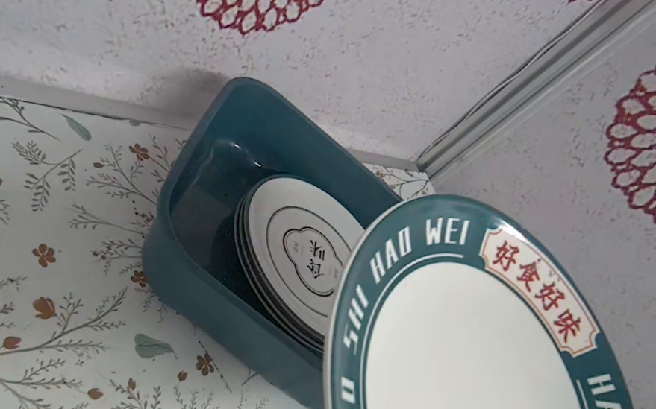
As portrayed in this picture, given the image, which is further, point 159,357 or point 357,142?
point 357,142

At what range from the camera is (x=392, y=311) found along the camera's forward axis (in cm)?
21.7

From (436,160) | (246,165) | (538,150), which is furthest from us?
(436,160)

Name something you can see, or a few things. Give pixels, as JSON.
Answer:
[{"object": "plastic bin", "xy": [195, 168]}]

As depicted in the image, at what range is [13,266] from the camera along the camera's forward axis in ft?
0.99

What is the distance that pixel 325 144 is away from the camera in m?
0.53

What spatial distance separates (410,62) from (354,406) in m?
0.56

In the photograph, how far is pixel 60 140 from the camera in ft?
1.27

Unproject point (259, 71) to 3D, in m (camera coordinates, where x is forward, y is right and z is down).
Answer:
(0.572, -0.081, -0.134)

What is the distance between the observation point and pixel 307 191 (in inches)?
20.76

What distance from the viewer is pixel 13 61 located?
0.41 metres

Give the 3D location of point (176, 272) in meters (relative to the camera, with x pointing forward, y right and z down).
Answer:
(0.326, -0.104, 0.043)

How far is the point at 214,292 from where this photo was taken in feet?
1.05

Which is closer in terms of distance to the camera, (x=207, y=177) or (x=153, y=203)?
(x=153, y=203)

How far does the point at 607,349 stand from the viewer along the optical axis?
277 millimetres

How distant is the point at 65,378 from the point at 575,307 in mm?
291

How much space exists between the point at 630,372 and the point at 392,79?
1.494 feet

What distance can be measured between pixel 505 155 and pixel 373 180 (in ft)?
1.18
